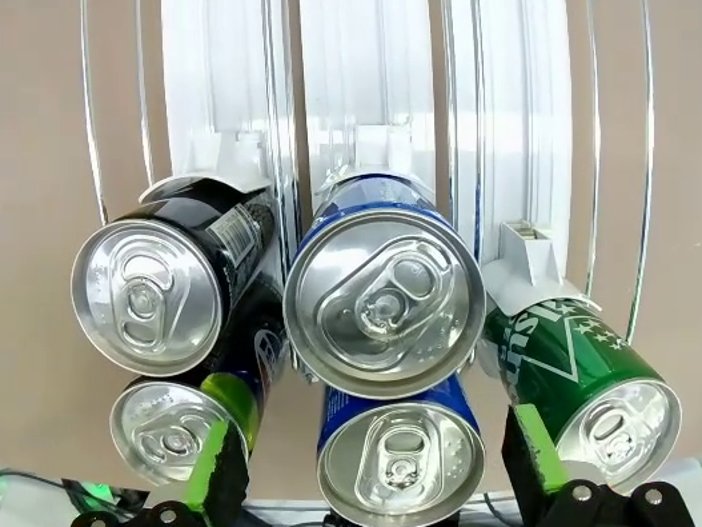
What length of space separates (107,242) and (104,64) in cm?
15.5

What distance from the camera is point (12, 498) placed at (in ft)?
1.478

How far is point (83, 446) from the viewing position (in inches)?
12.12

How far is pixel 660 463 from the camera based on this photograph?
13.8 centimetres

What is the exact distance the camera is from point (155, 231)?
13.4 centimetres

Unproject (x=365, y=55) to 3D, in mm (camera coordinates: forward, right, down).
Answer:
(227, 8, -104)

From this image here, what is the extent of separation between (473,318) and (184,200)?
0.338ft

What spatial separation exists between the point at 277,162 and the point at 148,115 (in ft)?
0.258

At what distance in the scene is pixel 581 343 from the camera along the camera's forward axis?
0.157 metres

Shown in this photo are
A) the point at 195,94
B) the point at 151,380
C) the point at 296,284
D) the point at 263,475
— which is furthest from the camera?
the point at 263,475

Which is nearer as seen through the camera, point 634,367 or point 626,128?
point 634,367

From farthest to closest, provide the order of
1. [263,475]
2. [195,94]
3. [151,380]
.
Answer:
[263,475]
[195,94]
[151,380]

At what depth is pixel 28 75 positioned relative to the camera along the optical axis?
0.756 ft

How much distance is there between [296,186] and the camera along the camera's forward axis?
9.68 inches

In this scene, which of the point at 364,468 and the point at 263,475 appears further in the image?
the point at 263,475

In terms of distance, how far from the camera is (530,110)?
0.234 meters

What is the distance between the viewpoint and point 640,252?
0.856ft

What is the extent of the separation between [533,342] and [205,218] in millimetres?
127

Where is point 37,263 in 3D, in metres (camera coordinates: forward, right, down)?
(0.266, -0.202, -0.003)

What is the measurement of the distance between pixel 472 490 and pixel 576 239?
17.5cm

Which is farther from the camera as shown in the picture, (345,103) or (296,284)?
(345,103)

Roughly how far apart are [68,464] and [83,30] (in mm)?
316

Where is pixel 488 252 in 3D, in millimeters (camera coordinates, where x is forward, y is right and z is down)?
(255, 74, -6)
